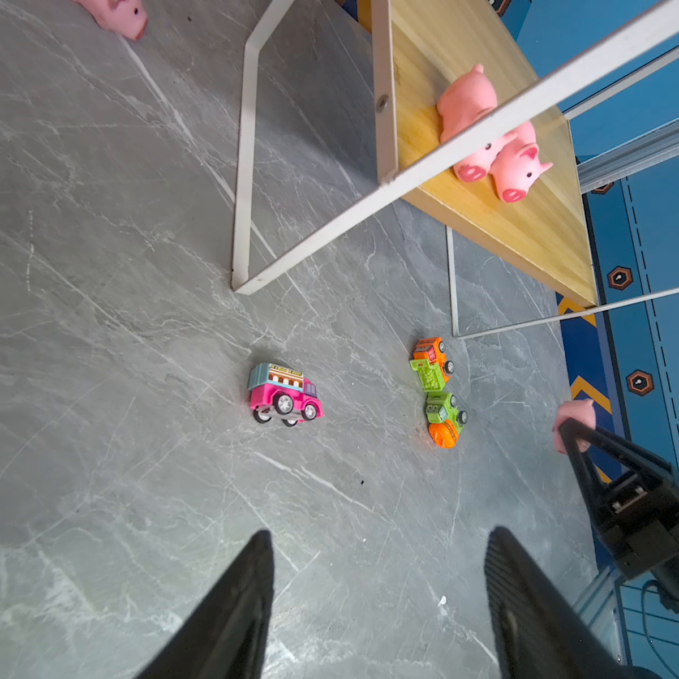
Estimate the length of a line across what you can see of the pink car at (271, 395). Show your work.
Actual size ≈ 4.3 cm
Opposite edges: (250, 402), (312, 384)
Size in pixels = √((312 - 250)² + (402 - 384)²) = 65 px
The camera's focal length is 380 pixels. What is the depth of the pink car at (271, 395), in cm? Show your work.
Depth = focal length × actual size / size in pixels = 380 × 4.3 / 65 = 25.1 cm
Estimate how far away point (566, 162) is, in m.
0.375
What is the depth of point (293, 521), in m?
0.277
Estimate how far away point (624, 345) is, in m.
0.751
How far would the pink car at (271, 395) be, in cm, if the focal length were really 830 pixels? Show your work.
Depth = focal length × actual size / size in pixels = 830 × 4.3 / 65 = 54.9 cm
